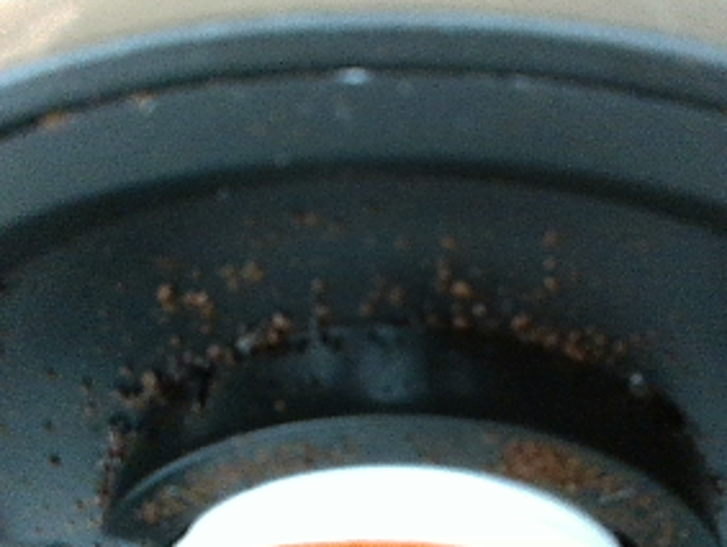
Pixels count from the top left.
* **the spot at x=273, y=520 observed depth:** 6.0 centimeters
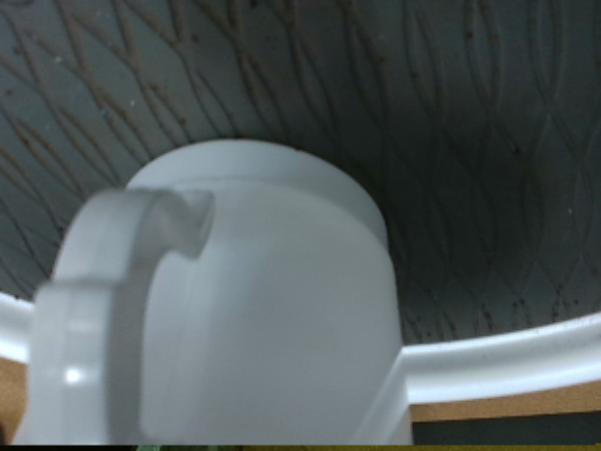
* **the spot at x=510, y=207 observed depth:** 12.8 centimeters
